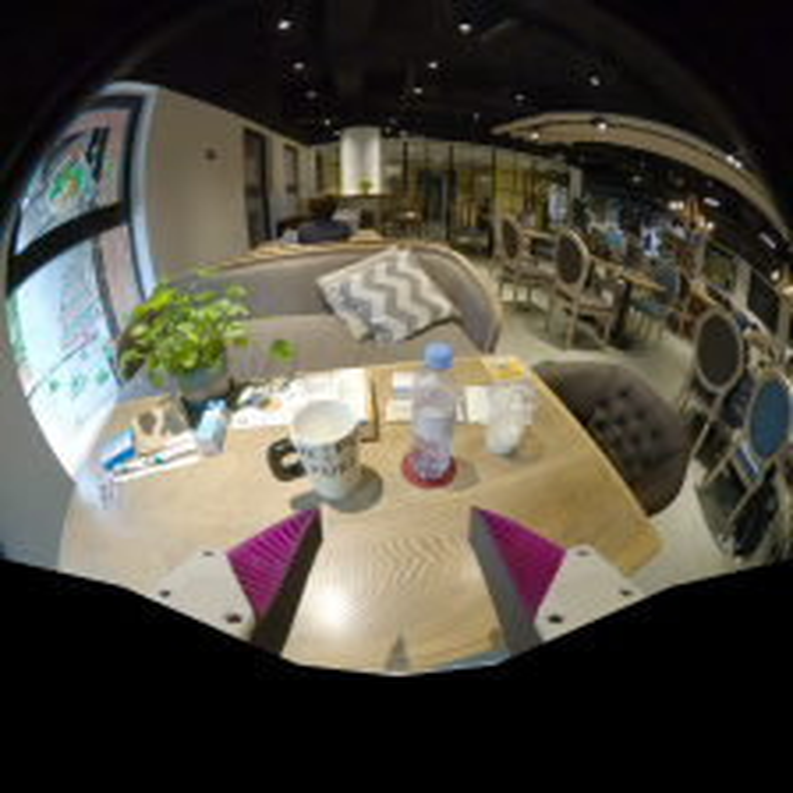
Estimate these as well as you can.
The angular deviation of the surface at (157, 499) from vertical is 90°.
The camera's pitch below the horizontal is 38°.
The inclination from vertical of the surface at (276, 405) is 90°.
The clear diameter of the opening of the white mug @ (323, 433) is 3 inches.
